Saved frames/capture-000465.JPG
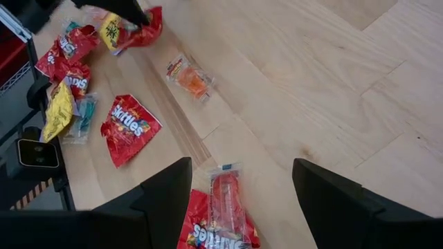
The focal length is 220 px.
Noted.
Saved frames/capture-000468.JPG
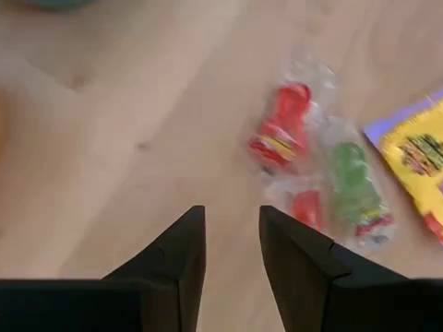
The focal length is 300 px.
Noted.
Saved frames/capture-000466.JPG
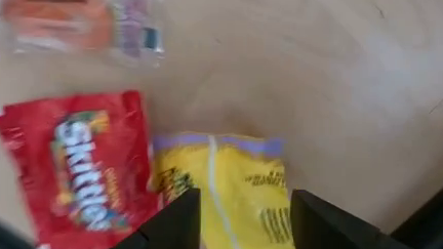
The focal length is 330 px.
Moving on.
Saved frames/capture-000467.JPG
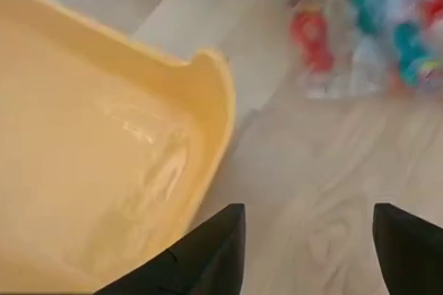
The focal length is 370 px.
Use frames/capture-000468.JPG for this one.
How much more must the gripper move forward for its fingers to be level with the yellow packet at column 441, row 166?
2 inches
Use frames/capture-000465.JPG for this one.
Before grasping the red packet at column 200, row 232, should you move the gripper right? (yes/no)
no
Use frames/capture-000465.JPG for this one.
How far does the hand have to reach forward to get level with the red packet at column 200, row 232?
2 inches
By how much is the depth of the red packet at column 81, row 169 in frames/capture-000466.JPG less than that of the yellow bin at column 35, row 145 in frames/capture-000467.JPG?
2 inches
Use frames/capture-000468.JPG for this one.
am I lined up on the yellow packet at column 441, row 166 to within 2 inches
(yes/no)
no
